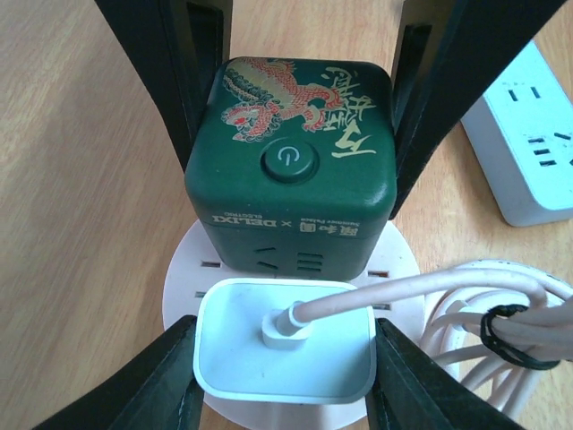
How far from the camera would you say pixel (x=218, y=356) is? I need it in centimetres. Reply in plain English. Pixel (x=218, y=356) is at a depth of 7.2 centimetres.
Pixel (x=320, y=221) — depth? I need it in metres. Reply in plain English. The range from the camera to pixel (x=320, y=221) is 0.090 metres.
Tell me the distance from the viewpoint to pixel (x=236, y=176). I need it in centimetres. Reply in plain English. The estimated depth of pixel (x=236, y=176) from the camera is 9.0 centimetres.
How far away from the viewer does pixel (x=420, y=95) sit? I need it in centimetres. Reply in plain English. Pixel (x=420, y=95) appears at a camera distance of 8.4 centimetres.
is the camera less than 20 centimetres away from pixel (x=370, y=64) Yes
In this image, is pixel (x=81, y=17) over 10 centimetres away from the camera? Yes
